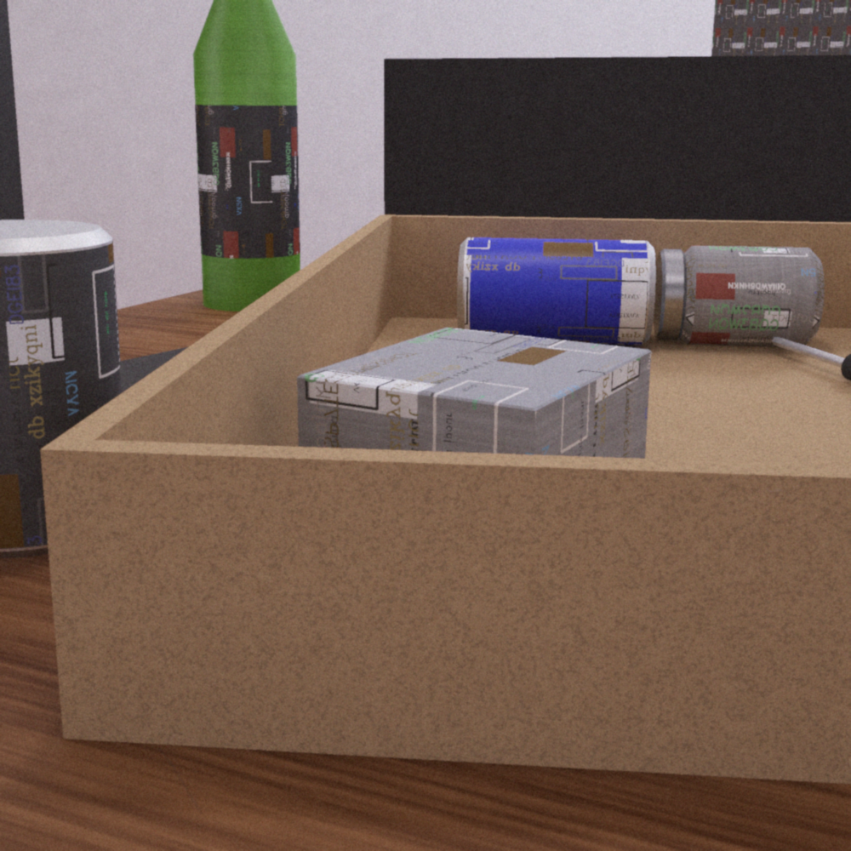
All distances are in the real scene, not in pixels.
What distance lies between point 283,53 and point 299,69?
292.6 centimetres

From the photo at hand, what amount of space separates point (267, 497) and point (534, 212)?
1.017 metres

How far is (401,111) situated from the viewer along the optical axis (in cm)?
129.0

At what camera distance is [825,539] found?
267 millimetres

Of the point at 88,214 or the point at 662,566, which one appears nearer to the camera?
the point at 662,566

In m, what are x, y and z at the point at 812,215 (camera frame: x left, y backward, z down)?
(-0.367, -1.142, -0.199)

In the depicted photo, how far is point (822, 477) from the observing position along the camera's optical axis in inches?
10.38

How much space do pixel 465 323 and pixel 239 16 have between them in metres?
0.296

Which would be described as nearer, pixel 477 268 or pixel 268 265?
pixel 477 268

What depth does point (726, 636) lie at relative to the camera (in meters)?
0.275

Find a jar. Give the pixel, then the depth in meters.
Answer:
(738, 295), 0.737 meters

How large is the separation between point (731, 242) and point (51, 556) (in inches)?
25.17

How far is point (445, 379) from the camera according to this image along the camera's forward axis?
0.436m

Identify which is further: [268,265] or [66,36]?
[66,36]

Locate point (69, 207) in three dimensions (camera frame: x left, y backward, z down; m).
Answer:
(1.104, -3.724, -0.677)

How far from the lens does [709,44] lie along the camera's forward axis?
3.734 meters

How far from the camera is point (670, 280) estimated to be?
0.744 metres

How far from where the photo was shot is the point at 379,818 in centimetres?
26.8
